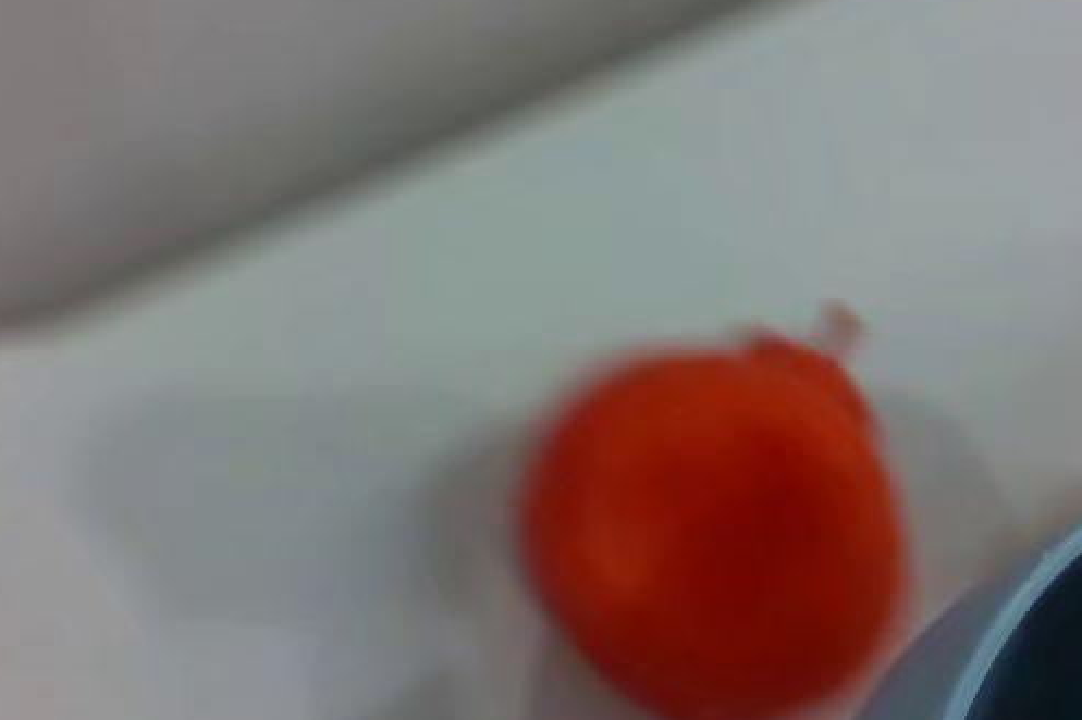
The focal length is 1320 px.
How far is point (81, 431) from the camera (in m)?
0.33
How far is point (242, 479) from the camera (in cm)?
32.3
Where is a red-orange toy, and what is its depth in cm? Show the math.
Pixel: (712, 529)
Edges: (537, 581), (893, 497)
Size in pixels = √((893 - 537)² + (581 - 497)²) = 366 px
True size ≈ 7.6 cm
Depth = focal length · true size / size in pixels = 1320 · 7.6 / 366 = 27.4 cm
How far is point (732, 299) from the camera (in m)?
0.35
